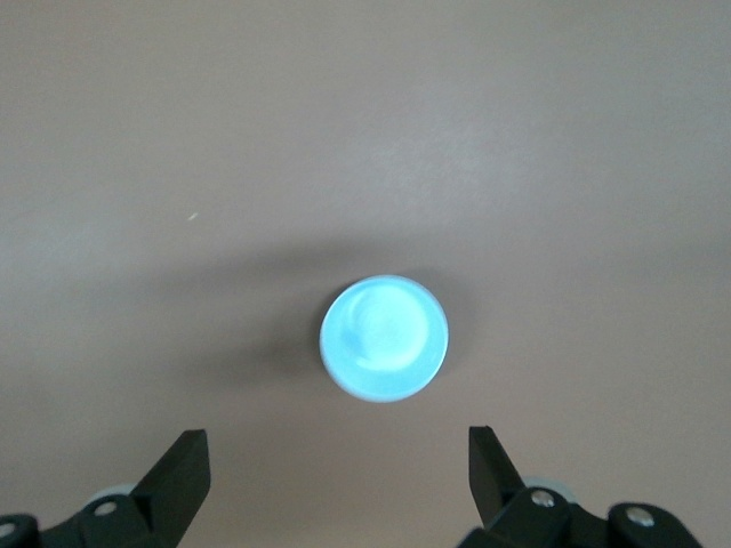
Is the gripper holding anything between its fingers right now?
No, its fingers are open and empty.

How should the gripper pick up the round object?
Center the open fingers around it, then close gently on its opposite sides.

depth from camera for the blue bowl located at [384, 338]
about 18.3 inches

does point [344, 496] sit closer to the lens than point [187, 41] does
no

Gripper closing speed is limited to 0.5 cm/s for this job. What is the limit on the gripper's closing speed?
0.5 cm/s

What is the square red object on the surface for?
There's no square red object; it's round and light blue.

